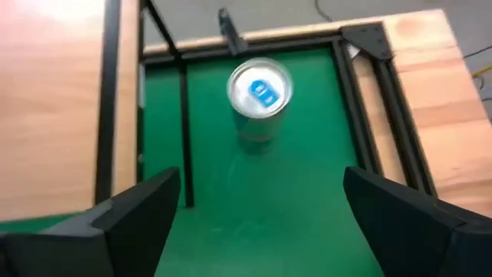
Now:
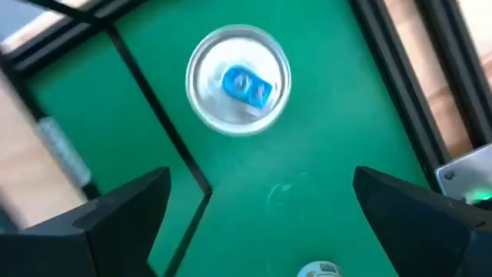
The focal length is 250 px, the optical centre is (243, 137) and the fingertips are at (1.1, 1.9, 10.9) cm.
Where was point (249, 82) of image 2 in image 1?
[265, 90]
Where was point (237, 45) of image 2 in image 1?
[262, 72]
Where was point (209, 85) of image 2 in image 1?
[242, 85]
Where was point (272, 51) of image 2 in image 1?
[281, 79]
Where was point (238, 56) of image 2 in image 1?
[262, 77]
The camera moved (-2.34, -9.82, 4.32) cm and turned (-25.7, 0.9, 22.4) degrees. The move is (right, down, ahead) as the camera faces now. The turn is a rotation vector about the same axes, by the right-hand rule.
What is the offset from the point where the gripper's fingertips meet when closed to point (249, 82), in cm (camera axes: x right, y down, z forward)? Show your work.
Match in image 1: (265, 90)
Lens distortion: small
With the camera's turn undone = (265, 90) rotated by (25.7, -0.9, -22.4) degrees = (216, -49)
Parallax in y = -49 - 82 = -131 px
Pixels from centre = -49 - 137 = -186 px
Depth = (focal length * move down - pixels from centre * move ahead) / parallax = (250 * (-9.82) - (-186) * 4.32) / (-131) = (-2455 - (-803.52)) / (-131) = -1651.48 / (-131) = 12.6 cm
Right of the camera = (x - centre x) * depth / focal length = (249 - 243) * 12.6 / 250 = 0.3 cm
Down from the camera = (y - centre y) * depth / focal length = (82 - 137) * 12.6 / 250 = -2.8 cm
From the fingertips = (right, down, depth) - fingertips = (0.3, -2.8, 12.6) - (1.1, 1.9, 10.9) = (-0.8, -4.7, 1.7) cm
Between the fingers? no
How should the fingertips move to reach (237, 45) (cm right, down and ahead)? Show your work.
Match in image 1: (262, 72)
Lens distortion: small
With the camera's turn undone = (262, 72) rotated by (25.7, -0.9, -22.4) degrees = (203, -74)
Parallax in y = -74 - 45 = -119 px
Pixels from centre = -74 - 137 = -211 px
Depth = (focal length * move down - pixels from centre * move ahead) / parallax = (250 * (-9.82) - (-211) * 4.32) / (-119) = (-2455 - (-911.52)) / (-119) = -1543.48 / (-119) = 13.0 cm
Right of the camera = (x - centre x) * depth / focal length = (237 - 243) * 13.0 / 250 = -0.3 cm
Down from the camera = (y - centre y) * depth / focal length = (45 - 137) * 13.0 / 250 = -4.8 cm
From the fingertips = (right, down, depth) - fingertips = (-0.3, -4.8, 13.0) - (1.1, 1.9, 10.9) = (-1.4, -6.7, 2.1) cm
Between the fingers? no
